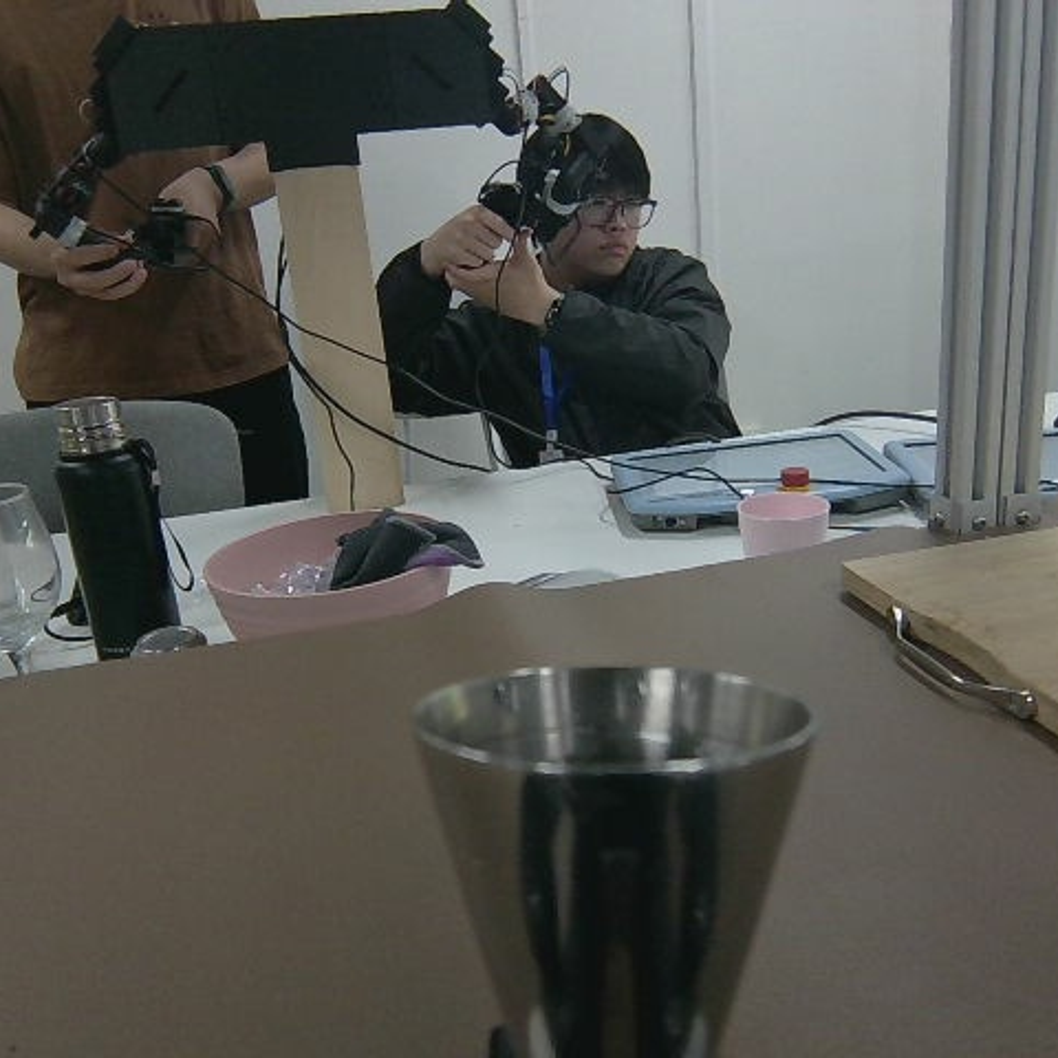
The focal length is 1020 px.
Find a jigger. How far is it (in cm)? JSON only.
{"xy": [611, 803], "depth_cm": 9.9}
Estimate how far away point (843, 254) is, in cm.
276.4
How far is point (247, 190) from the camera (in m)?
1.472
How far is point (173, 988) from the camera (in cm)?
35.8
